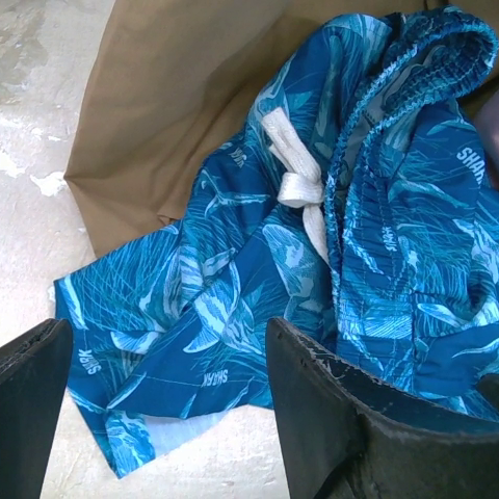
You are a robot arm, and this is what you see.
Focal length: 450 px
What side-to-side motion aligns the claw with the white drawstring bow seen at (294,177), in inches?
=> right: 2.5 inches
How much distance separates the camera from the shorts seen at (409,250), in inches?
=> approximately 10.3 inches
Does the shorts seen at (409,250) lie left or right of the jaws?
=> right
How far must the jaws travel forward to reach the level of the white drawstring bow seen at (294,177), in inches?
=> approximately 4.4 inches
